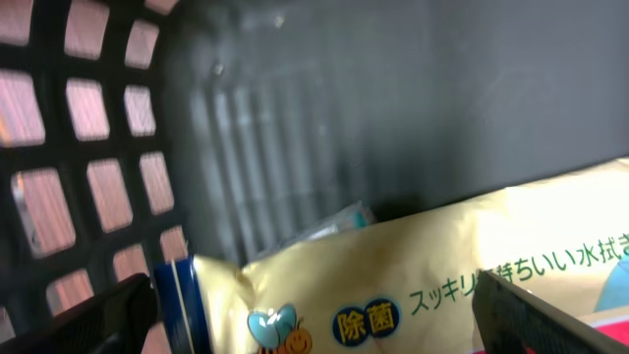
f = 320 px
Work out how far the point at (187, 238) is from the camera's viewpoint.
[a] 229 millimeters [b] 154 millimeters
b
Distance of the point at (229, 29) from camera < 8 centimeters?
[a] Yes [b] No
b
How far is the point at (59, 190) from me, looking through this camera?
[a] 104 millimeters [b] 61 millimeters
a
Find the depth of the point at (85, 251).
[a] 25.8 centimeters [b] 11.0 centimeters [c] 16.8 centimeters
b
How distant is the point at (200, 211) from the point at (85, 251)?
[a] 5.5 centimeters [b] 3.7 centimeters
a
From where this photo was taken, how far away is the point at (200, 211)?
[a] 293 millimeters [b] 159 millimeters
b
